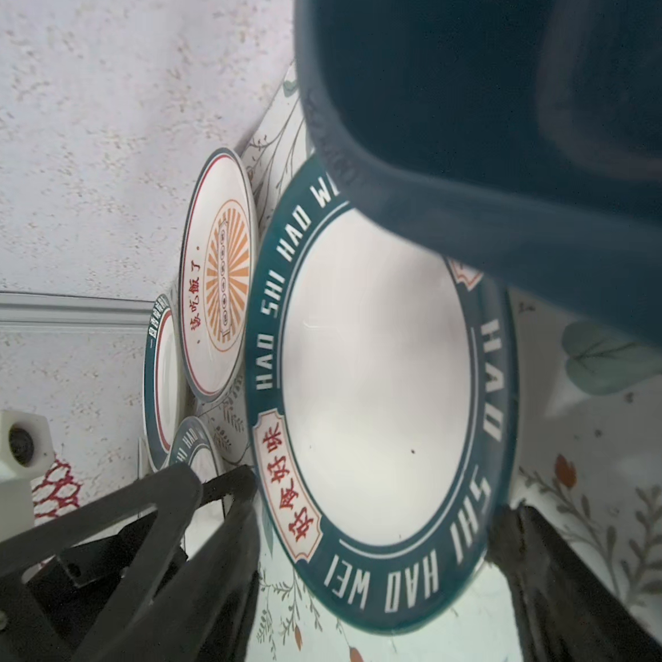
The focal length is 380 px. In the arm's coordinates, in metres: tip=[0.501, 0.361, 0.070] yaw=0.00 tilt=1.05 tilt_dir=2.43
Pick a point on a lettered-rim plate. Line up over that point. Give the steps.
Lettered-rim plate: at (347, 570)
Spot straight below the gripper: (467, 500)
Offset right in the picture ≈ -0.060 m
Offset up in the picture ≈ -0.039 m
Picture right, in the arm's axes = (cos(yaw), sin(yaw)) = (cos(0.00), sin(0.00)) = (1.000, 0.000)
Picture up, in the arm's axes = (-sin(yaw), cos(yaw)) = (0.000, 1.000)
Move = offset right × picture right + offset up × picture up = -0.060 × (1.000, 0.000) + (-0.039) × (0.000, 1.000) = (-0.060, -0.039) m
Target = tip + move = (0.501, 0.361) + (-0.060, -0.039) = (0.441, 0.322) m
Distance to move = √((-0.060)² + (-0.039)²) = 0.072 m
Lined up before moving (within 0.02 m)? 0.072 ≥ 0.02, so no
